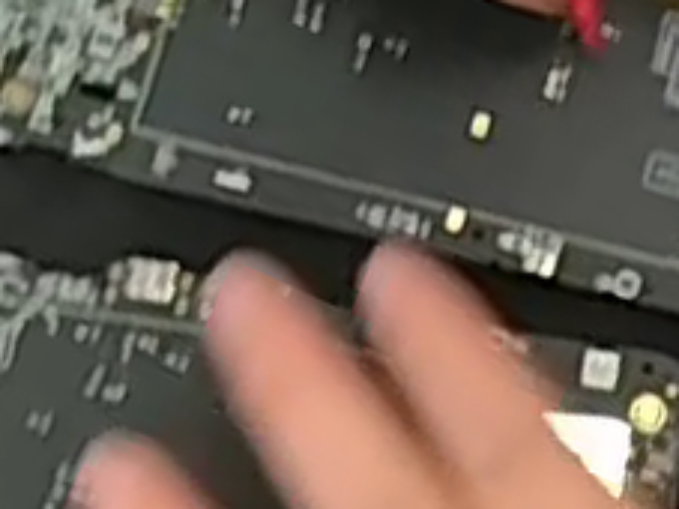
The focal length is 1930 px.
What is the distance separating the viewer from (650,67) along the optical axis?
0.312 meters

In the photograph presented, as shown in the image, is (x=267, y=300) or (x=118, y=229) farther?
(x=118, y=229)

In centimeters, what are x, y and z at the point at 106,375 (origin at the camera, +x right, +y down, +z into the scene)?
(-3.6, 1.9, 30.9)

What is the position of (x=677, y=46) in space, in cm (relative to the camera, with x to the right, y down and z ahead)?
(5.5, -3.4, 31.2)

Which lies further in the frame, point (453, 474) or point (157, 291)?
point (157, 291)

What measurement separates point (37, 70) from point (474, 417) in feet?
0.335

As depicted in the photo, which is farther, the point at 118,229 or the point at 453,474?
the point at 118,229

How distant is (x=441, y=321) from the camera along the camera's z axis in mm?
272

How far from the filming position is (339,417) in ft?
0.867

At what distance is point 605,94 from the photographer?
312 mm

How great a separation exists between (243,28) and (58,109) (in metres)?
0.033

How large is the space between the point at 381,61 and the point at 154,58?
0.037m

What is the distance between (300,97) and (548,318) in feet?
0.177

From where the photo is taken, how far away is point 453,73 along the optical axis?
1.032 ft

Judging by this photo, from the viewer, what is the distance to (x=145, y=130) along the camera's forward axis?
1.034ft

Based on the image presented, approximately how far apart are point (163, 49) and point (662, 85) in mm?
82

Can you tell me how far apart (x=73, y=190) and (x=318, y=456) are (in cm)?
7.6

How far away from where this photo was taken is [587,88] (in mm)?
313

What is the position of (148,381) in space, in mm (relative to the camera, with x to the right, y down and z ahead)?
(-30, 20, 308)

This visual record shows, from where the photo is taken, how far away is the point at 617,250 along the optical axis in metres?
0.306

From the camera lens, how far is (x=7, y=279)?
0.313 meters
